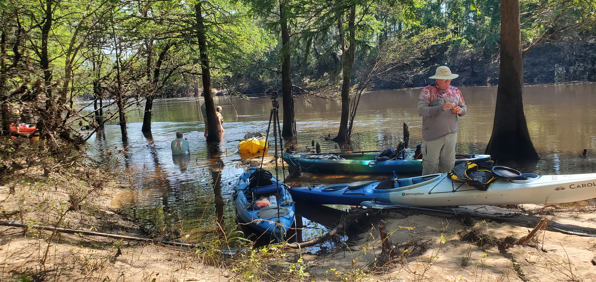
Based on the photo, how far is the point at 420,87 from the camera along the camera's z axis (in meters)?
44.8

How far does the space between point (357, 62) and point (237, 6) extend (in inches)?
575

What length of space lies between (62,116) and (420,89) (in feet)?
132

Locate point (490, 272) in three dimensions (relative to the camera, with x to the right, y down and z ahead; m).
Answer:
(1.73, 1.18, 3.16)

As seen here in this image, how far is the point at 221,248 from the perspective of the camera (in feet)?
14.6

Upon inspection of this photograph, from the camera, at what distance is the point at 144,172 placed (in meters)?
9.91

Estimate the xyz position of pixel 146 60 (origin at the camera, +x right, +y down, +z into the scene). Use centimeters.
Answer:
(-455, -242, 1062)

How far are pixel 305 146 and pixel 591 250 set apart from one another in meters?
9.40

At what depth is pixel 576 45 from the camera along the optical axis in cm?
3397

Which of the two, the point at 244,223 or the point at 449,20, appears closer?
the point at 244,223

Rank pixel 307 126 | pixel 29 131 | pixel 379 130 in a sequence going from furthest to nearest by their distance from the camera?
pixel 307 126, pixel 379 130, pixel 29 131

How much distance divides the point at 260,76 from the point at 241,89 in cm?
1066

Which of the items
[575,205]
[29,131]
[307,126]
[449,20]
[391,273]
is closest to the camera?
[391,273]

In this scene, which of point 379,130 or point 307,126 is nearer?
point 379,130

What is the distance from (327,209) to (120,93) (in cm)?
493

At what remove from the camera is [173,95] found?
51.0 m

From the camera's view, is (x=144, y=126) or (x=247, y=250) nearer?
(x=247, y=250)

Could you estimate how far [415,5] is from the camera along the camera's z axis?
33.9 ft

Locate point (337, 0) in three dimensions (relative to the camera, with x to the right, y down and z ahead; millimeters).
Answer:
(1084, -3899, 9789)

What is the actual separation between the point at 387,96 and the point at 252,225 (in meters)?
31.7

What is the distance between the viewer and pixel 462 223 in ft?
14.9

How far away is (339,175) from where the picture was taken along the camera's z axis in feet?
28.5

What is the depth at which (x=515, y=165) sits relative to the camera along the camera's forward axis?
7.92 meters
